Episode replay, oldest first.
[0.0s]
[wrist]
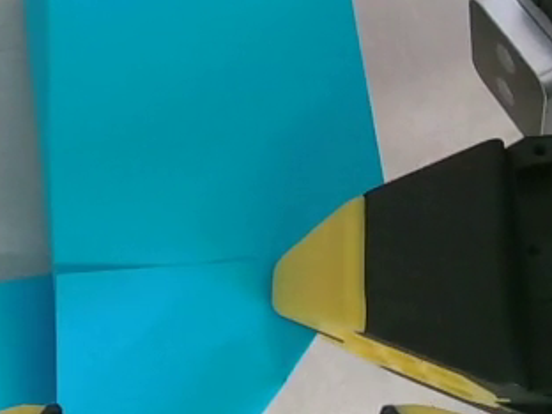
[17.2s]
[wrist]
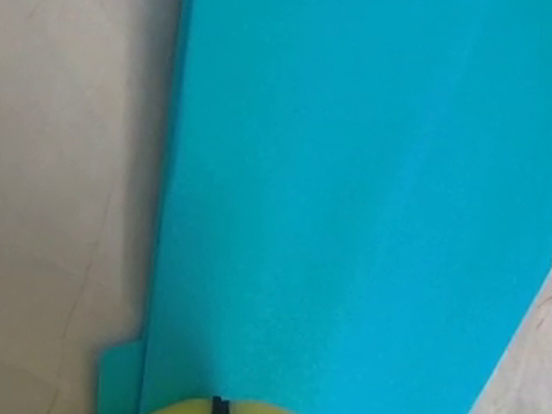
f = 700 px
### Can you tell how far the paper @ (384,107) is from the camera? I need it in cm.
10.3

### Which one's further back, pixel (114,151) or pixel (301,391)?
pixel (301,391)

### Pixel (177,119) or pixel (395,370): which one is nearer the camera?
pixel (177,119)

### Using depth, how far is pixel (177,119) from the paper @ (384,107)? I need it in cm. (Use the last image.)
3.6

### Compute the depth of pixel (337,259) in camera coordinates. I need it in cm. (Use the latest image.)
10.3

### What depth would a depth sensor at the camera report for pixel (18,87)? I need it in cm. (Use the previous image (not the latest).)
22.3

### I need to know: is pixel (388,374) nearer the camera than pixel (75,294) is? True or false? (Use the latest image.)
false

